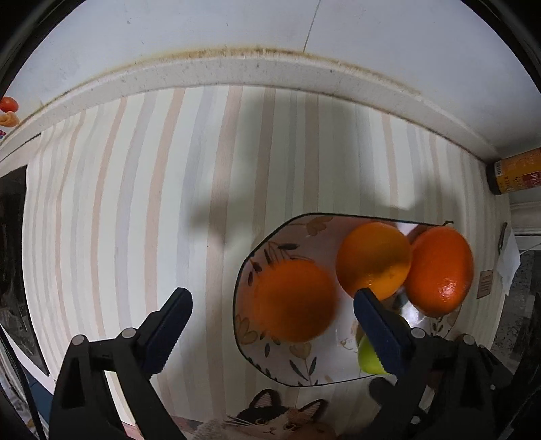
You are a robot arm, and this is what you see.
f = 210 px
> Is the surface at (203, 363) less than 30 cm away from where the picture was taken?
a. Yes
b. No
a
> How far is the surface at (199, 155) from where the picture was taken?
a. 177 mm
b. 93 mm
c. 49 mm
a
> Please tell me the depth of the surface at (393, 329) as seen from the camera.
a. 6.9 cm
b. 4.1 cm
a
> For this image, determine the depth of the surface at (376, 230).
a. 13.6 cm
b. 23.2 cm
a
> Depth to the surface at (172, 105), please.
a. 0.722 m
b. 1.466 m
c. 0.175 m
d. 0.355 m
c
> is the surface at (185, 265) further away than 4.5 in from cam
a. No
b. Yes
b
